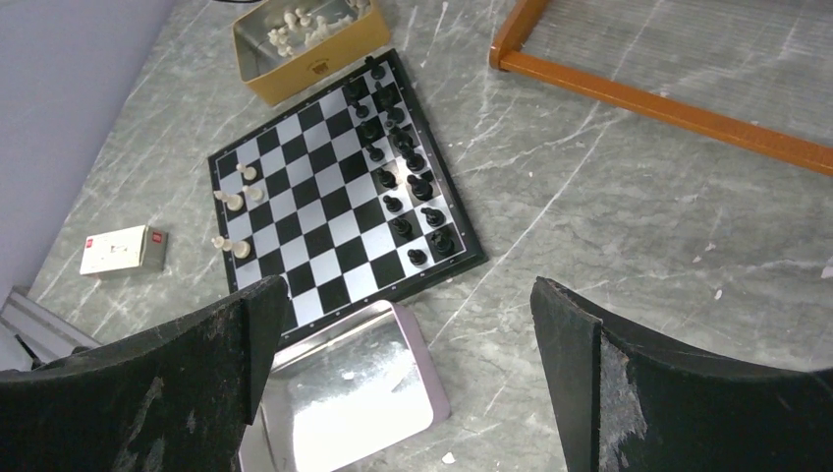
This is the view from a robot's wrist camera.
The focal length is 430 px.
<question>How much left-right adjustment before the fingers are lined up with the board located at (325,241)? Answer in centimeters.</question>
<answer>10.1 cm to the left.</answer>
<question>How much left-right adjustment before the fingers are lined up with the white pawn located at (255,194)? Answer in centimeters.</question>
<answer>19.3 cm to the left.</answer>
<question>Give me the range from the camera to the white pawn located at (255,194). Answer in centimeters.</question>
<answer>50.0 cm.</answer>
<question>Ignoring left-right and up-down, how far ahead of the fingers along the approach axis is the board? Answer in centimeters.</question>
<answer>20.7 cm.</answer>
